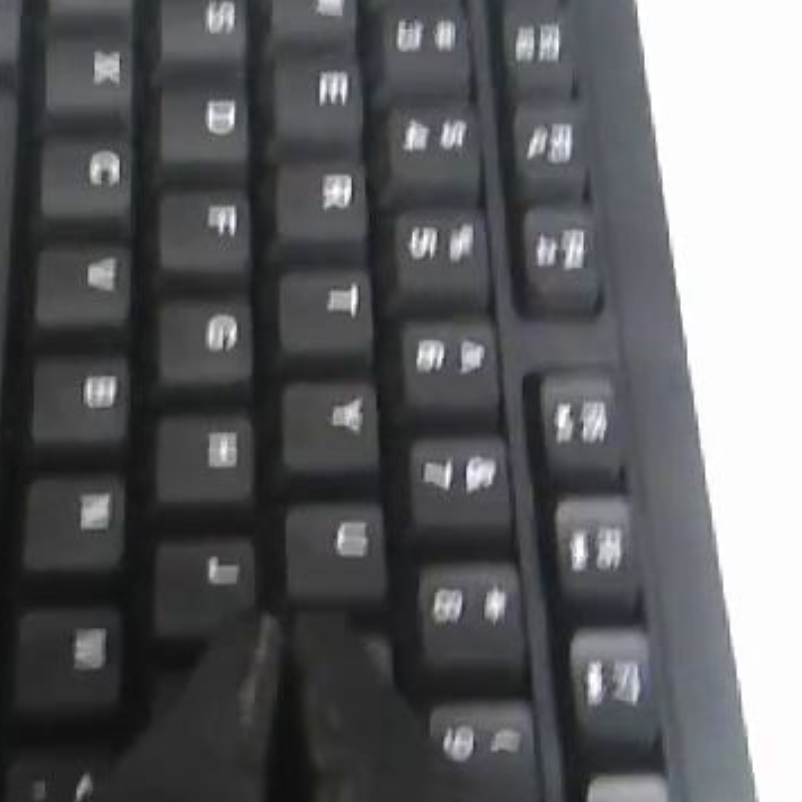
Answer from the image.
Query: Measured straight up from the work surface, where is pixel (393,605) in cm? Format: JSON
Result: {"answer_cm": 1.6}
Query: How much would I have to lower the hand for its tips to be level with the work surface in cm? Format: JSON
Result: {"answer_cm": 5.1}
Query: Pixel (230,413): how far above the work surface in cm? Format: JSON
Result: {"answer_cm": 1.5}
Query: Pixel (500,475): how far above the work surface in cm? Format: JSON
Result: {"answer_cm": 1.7}
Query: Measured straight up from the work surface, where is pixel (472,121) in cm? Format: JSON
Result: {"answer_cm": 1.7}
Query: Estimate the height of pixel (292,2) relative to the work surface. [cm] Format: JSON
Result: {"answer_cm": 1.6}
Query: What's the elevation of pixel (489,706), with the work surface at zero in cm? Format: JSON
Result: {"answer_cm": 1.8}
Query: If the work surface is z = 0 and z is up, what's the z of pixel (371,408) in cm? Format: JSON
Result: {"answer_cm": 1.7}
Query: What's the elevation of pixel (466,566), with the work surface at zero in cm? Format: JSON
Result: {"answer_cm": 1.7}
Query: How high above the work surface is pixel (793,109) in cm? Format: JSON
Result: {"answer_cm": 0.0}
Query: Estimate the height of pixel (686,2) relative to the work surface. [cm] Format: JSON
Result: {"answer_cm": 0.0}
